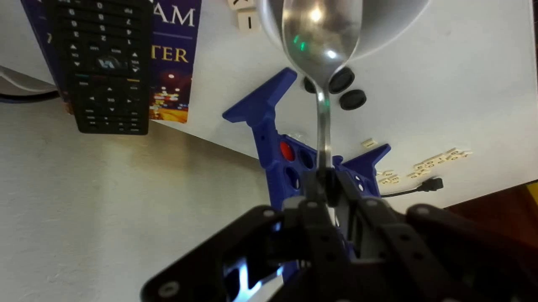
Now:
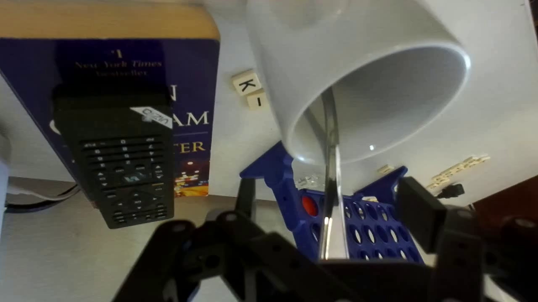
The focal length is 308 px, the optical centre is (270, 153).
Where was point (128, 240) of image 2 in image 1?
[99, 162]
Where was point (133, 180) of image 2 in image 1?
[108, 66]
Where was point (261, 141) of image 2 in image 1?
[248, 76]
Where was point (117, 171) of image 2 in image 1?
[91, 48]
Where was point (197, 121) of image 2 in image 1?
[182, 21]
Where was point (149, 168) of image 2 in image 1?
[125, 54]
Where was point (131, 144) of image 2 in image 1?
[108, 12]
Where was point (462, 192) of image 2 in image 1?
[441, 186]
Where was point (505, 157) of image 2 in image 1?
[487, 156]
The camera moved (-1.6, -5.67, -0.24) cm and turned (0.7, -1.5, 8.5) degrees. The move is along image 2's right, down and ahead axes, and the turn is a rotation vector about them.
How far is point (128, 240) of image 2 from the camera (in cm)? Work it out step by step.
Match in image 1: (99, 162)
Lens distortion: small
With the camera's turn undone = (99, 162) rotated by (-0.7, 1.5, -8.5) degrees = (113, 190)
Disparity in y = 190 - 240 = -50 px
Pixels from centre = 190 - 153 = 37 px
Depth = (focal length × move down - pixels from centre × move ahead) / disparity = (308 × (-5.67) - 37 × (-0.24)) / (-50) = (-1746.36 - (-8.88)) / (-50) = -1737.48 / (-50) = 34.7 cm
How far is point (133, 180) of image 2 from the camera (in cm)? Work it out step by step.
Match in image 1: (108, 66)
Lens distortion: small
With the camera's turn undone = (108, 66) rotated by (-0.7, 1.5, -8.5) degrees = (108, 95)
Disparity in y = 95 - 180 = -85 px
Pixels from centre = 95 - 153 = -58 px
Depth = (focal length × move down - pixels from centre × move ahead) / disparity = (308 × (-5.67) - (-58) × (-0.24)) / (-85) = (-1746.36 - 13.92) / (-85) = -1760.28 / (-85) = 20.7 cm
